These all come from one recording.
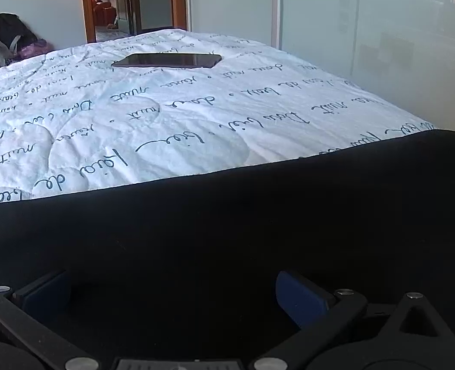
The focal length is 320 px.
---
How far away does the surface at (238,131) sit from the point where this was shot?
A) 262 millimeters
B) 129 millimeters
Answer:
A)
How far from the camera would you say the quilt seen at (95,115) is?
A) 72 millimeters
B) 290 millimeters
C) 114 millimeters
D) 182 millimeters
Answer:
B)
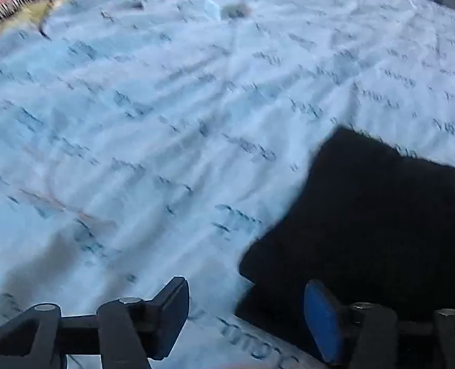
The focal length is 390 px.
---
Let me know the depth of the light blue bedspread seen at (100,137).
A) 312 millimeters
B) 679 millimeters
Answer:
A)
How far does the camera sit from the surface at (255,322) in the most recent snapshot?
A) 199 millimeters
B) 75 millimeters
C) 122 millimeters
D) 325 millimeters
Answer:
A)
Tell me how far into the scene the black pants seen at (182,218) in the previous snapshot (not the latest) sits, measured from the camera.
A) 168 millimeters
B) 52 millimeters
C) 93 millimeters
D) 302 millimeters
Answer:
A)
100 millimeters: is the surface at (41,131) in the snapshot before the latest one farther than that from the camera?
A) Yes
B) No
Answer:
A)
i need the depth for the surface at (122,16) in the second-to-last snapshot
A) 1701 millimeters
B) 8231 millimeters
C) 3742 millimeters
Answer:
C)
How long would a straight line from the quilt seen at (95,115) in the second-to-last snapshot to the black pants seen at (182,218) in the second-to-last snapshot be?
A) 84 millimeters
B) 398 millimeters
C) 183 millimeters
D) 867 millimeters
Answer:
C)
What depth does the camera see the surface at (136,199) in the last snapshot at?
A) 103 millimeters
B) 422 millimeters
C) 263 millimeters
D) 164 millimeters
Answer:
C)
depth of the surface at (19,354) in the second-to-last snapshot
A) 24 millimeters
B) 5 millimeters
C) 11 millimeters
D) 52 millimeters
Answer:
D)
